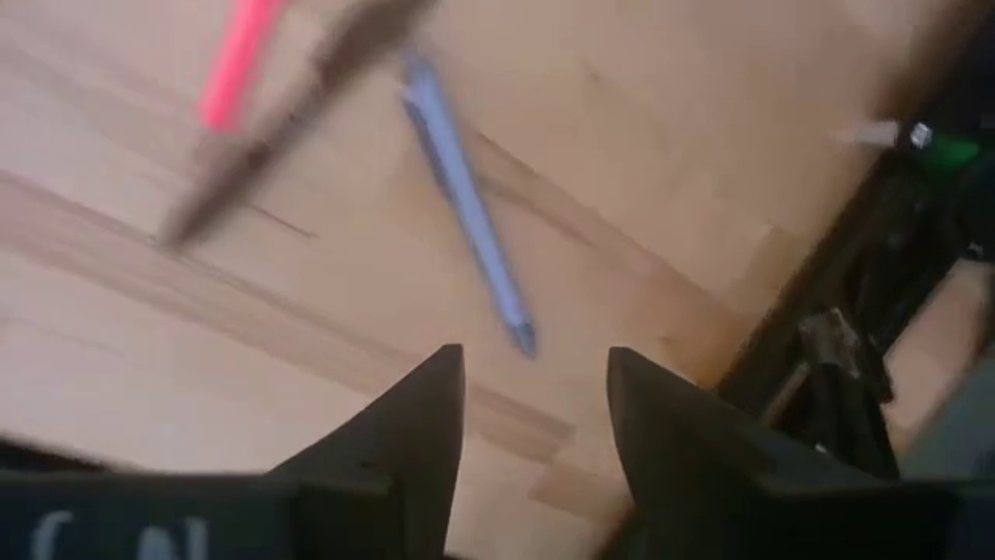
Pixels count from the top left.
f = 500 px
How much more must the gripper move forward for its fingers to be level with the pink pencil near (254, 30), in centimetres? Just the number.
8.6
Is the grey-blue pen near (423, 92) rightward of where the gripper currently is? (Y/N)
N
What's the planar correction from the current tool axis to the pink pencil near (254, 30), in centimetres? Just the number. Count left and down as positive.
(9.1, -7.6)
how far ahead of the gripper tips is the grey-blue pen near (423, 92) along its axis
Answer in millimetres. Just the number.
102
